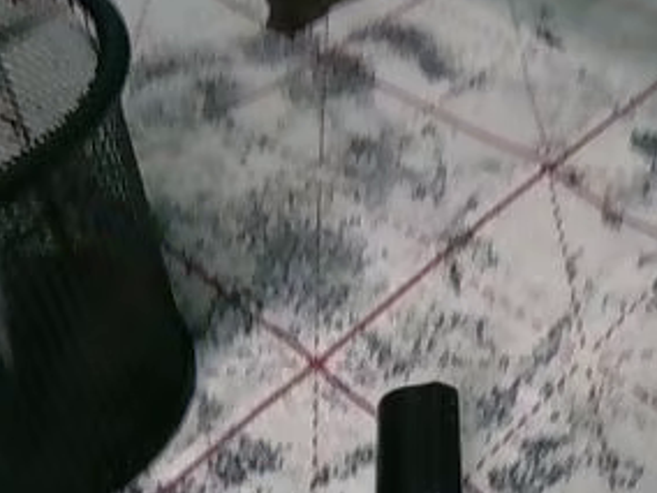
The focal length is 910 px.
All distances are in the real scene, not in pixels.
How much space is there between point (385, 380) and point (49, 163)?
0.368 ft

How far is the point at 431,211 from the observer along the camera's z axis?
0.903ft

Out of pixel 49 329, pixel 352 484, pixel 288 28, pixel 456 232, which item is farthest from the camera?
pixel 288 28

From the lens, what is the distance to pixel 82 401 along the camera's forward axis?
19.2cm

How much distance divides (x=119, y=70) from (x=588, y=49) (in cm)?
21.3

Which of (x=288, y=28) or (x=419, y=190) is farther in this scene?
(x=288, y=28)

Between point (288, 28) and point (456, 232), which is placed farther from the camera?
point (288, 28)

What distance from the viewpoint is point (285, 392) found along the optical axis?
23.2 centimetres

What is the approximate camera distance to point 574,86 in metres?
0.315

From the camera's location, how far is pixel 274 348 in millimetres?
242

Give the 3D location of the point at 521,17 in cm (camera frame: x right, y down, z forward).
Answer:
(7.3, -8.6, 34.7)

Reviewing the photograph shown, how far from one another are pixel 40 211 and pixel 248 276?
0.352 feet

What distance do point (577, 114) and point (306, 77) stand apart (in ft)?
0.310

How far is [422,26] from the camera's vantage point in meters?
0.345

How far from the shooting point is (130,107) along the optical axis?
1.047 ft

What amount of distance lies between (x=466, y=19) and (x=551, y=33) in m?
0.033

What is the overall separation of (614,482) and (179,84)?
0.665 feet

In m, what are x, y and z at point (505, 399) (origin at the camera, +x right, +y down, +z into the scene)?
(0.045, 0.039, 0.226)

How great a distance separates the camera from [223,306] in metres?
0.253

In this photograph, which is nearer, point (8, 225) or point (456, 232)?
point (8, 225)

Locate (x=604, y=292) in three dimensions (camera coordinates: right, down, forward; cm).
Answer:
(7.7, 1.3, 24.9)

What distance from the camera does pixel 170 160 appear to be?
0.977 ft

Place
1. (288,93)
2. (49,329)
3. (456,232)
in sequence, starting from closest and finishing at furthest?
1. (49,329)
2. (456,232)
3. (288,93)
